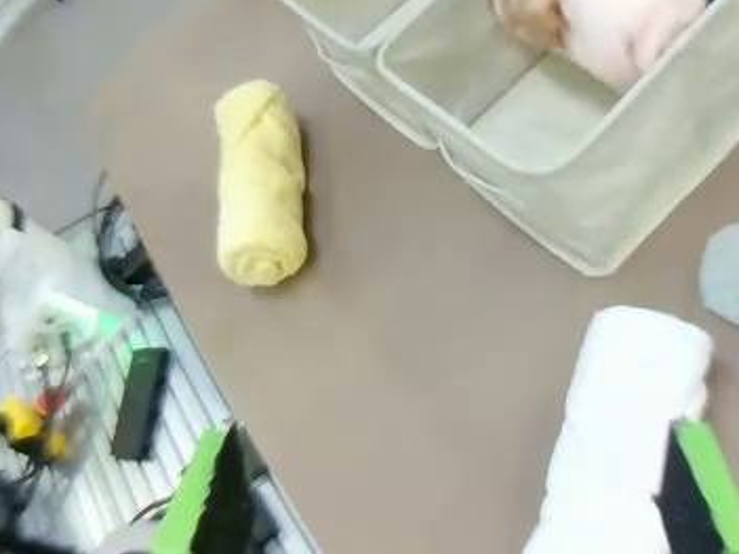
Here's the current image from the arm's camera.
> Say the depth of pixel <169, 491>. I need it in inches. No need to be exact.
35 inches
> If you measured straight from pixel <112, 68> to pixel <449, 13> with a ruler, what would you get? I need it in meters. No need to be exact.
2.85 meters
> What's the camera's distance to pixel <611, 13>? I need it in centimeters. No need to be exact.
50 centimeters
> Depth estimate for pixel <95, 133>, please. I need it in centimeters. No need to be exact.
105 centimeters
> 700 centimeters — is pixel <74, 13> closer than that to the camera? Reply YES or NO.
YES
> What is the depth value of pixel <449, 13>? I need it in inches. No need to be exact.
24 inches
